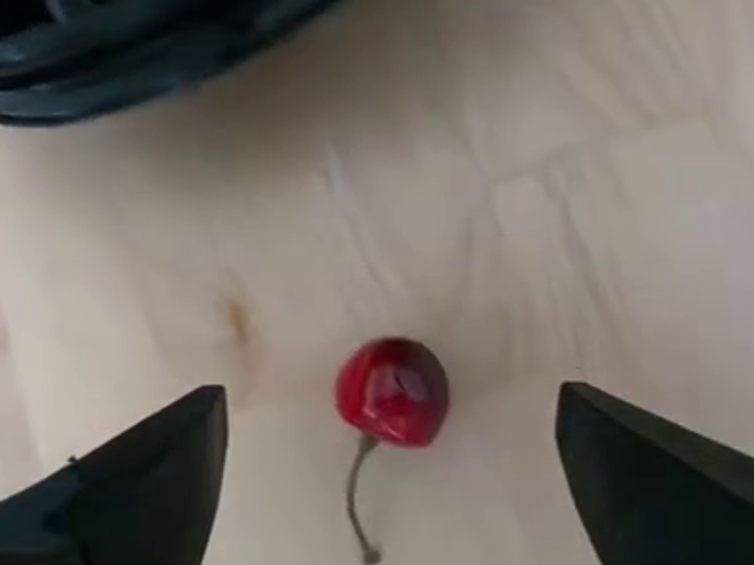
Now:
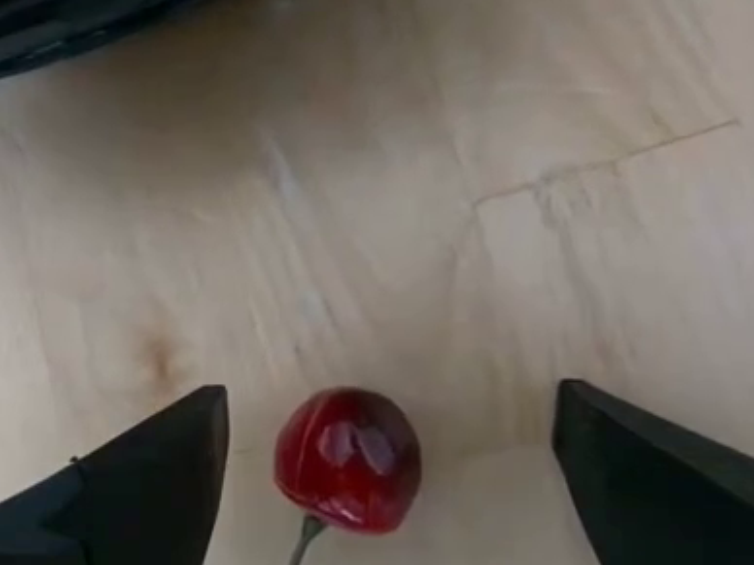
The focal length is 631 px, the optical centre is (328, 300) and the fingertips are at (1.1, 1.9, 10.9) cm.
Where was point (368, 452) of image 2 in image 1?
[407, 387]
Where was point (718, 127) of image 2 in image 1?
[691, 115]
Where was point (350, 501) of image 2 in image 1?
[395, 423]
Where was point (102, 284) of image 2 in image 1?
[189, 262]
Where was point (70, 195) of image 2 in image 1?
[161, 191]
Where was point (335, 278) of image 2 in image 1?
[376, 250]
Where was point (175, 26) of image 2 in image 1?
[248, 62]
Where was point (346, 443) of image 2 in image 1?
[391, 380]
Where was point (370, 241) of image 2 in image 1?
[404, 218]
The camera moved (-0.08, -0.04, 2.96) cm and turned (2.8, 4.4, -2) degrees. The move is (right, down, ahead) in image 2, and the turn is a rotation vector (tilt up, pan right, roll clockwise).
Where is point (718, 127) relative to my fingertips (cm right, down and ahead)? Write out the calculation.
Same point in image 1: (691, 115)
Lens distortion: small
Corrected for the turn = (691, 115) rotated by (-2.8, -4.4, 2) degrees = (631, 166)
Shift in x = 631 - 718 = -87 px
Pixels from centre = 631 - 328 = 303 px
Depth = (focal length * move right - pixels from centre * move ahead) / shift = (631 * (-0.08) - 303 * 2.96) / (-87) = (-50.48 - 896.88) / (-87) = -947.36 / (-87) = 10.9 cm
Right of the camera = (x - centre x) * depth / focal length = (718 - 328) * 10.9 / 631 = 6.7 cm
Down from the camera = (y - centre y) * depth / focal length = (127 - 300) * 10.9 / 631 = -3.0 cm
From the fingertips = (right, down, depth) - fingertips = (6.7, -3.0, 10.9) - (1.1, 1.9, 10.9) = (5.6, -4.9, 0.0) cm
Is that point where the fingertips would close? no
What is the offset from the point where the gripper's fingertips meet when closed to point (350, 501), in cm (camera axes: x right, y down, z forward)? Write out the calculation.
Same point in image 1: (395, 423)
Lens distortion: small
Corrected for the turn = (395, 423) rotated by (-2.8, -4.4, 2) degrees = (342, 456)
Shift in y = 456 - 501 = -45 px
Pixels from centre = 456 - 300 = 156 px
Depth = (focal length * move down - pixels from centre * move ahead) / shift = (631 * (-0.04) - 156 * 2.96) / (-45) = (-25.24 - 461.76) / (-45) = -487 / (-45) = 10.8 cm
Right of the camera = (x - centre x) * depth / focal length = (350 - 328) * 10.8 / 631 = 0.4 cm
Down from the camera = (y - centre y) * depth / focal length = (501 - 300) * 10.8 / 631 = 3.4 cm
From the fingertips = (right, down, depth) - fingertips = (0.4, 3.4, 10.8) - (1.1, 1.9, 10.9) = (-0.7, 1.5, -0.1) cm
Is that point where the fingertips would close? maybe
